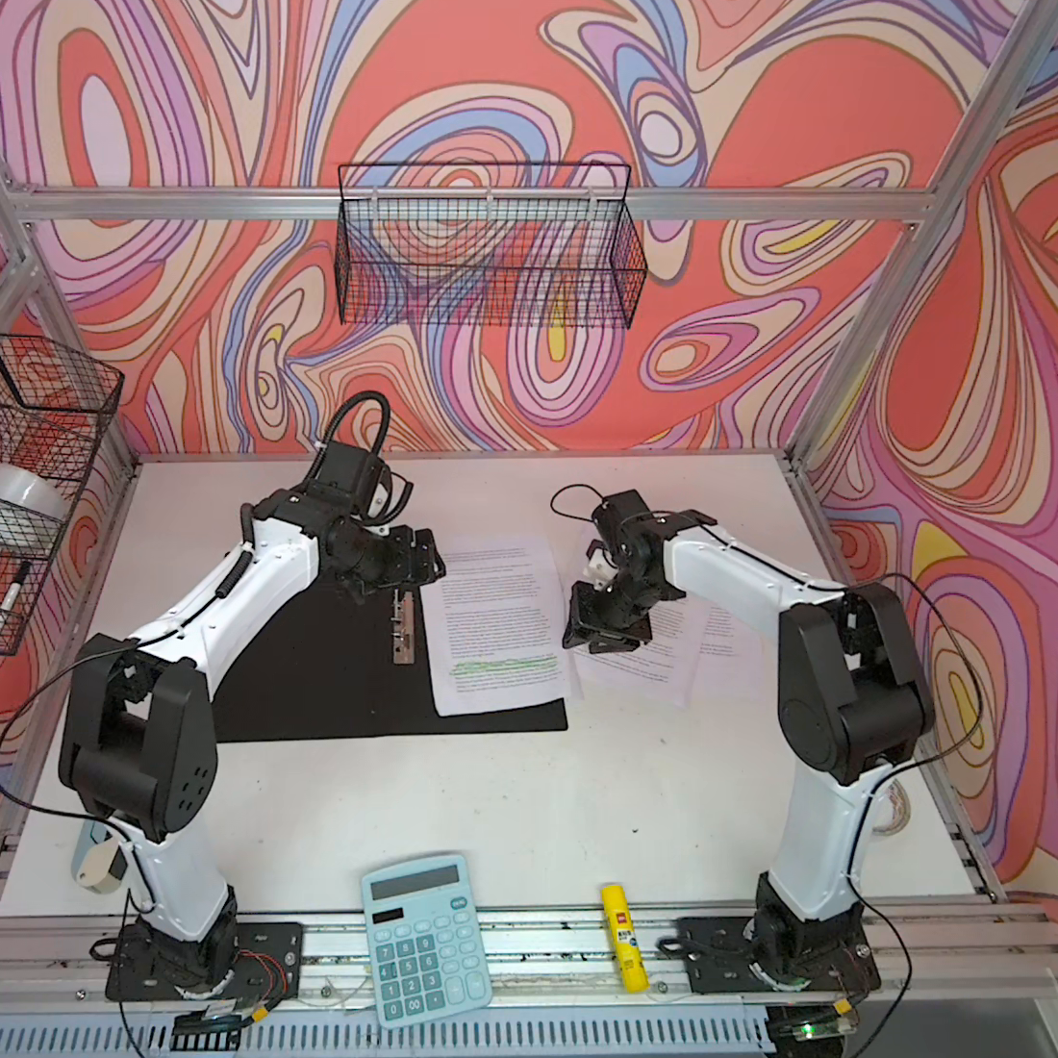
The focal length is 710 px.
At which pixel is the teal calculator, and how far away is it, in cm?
(423, 924), 75.0 cm
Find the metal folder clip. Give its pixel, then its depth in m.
(402, 621), 1.005 m
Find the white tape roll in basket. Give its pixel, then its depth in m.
(8, 489), 0.747 m
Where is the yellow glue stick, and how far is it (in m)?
(636, 976), 0.724 m
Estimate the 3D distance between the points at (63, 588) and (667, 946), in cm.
94.3
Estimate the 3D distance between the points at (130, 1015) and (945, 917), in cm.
88.1
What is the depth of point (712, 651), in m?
0.99
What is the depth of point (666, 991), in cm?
73.2
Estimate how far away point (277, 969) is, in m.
0.73
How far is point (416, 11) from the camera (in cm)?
79.2
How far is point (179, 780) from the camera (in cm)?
48.2
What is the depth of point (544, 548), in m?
1.10
